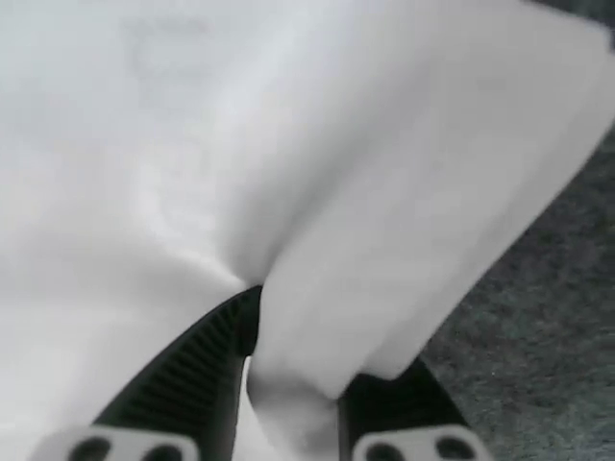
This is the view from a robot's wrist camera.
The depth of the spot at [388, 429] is 11.0 cm.
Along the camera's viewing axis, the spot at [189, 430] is 10.9 cm out.
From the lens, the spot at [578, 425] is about 14.7 cm away.
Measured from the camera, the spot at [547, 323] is 12.4 cm away.
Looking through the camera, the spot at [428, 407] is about 11.6 cm away.
